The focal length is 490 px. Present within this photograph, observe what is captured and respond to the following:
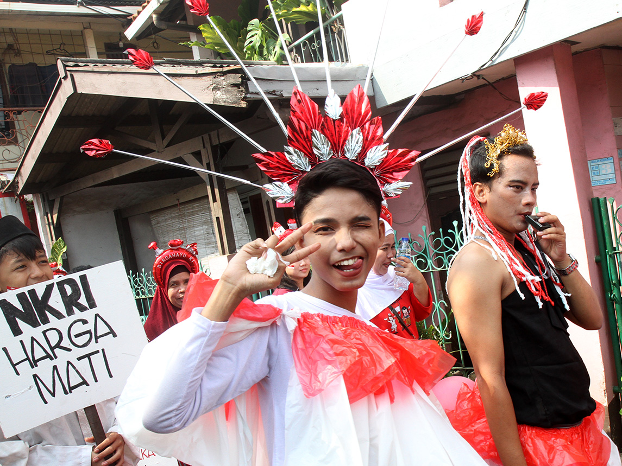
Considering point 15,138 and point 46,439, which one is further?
point 15,138

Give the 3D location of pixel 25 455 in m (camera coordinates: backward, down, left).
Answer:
(-1.94, 0.89, 1.14)

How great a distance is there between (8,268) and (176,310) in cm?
144

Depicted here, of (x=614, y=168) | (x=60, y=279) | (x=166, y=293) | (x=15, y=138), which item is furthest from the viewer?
(x=15, y=138)

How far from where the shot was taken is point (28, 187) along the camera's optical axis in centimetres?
857

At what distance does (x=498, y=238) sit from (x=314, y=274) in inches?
33.4

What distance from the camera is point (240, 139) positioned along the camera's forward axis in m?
7.43

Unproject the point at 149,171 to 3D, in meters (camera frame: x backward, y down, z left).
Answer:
(-8.55, -1.09, 2.83)

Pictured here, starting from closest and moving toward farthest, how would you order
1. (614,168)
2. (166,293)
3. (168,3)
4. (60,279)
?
(60,279)
(166,293)
(614,168)
(168,3)

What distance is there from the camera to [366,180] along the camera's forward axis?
1.57 metres

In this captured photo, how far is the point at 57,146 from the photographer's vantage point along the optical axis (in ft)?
23.6

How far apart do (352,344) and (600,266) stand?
329 cm

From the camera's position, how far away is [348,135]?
168 cm

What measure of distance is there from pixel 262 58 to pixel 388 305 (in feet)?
18.1

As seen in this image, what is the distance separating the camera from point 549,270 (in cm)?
207

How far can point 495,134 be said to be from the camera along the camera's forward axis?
5424 mm

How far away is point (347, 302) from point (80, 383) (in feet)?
3.95

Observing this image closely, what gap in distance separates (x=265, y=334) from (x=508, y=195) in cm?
122

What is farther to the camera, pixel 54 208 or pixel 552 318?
pixel 54 208

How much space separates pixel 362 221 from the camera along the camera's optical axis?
4.94 ft

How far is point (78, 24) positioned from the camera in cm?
1116

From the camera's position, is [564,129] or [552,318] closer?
[552,318]

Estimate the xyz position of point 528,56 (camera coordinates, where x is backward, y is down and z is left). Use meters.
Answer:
(-4.12, -1.49, -1.84)
